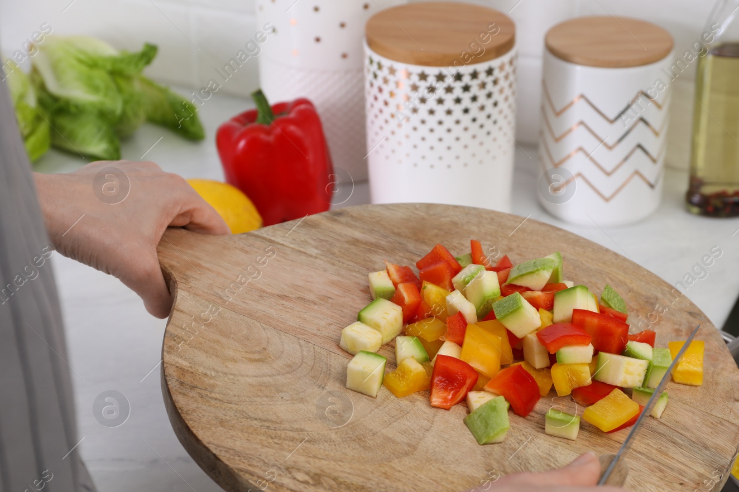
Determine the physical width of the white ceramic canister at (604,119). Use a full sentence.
The physical width of the white ceramic canister at (604,119) comes out to 3.6in.
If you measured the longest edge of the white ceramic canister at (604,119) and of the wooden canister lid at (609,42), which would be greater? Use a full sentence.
When sizing up the white ceramic canister at (604,119) and the wooden canister lid at (609,42), the larger one is the white ceramic canister.
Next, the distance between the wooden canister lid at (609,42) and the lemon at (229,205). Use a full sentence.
The distance of the wooden canister lid at (609,42) from the lemon at (229,205) is about 12.0in.
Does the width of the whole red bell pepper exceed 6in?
nope
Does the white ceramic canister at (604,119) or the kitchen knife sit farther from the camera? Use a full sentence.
Depth comparison of the white ceramic canister at (604,119) and the kitchen knife: the farther is the white ceramic canister.
